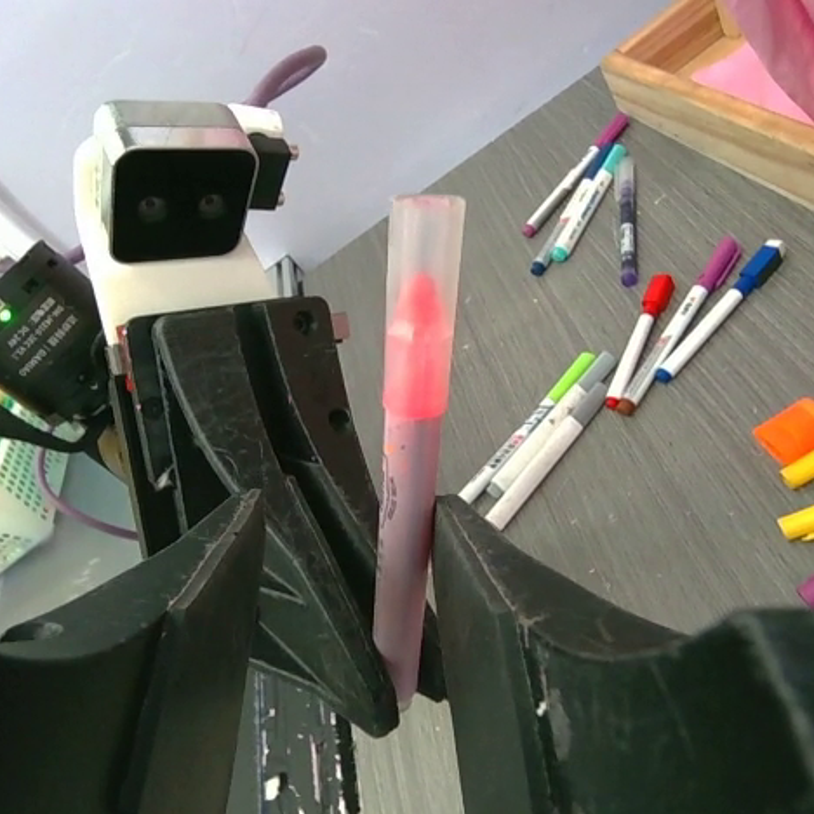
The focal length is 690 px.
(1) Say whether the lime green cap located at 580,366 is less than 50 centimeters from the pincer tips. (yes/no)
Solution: Yes.
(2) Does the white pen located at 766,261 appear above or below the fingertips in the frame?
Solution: Above.
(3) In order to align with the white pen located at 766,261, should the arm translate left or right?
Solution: Right.
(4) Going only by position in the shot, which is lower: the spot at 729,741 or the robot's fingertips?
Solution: The spot at 729,741.
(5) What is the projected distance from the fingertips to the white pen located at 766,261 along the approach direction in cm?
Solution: ~25.9 centimeters.
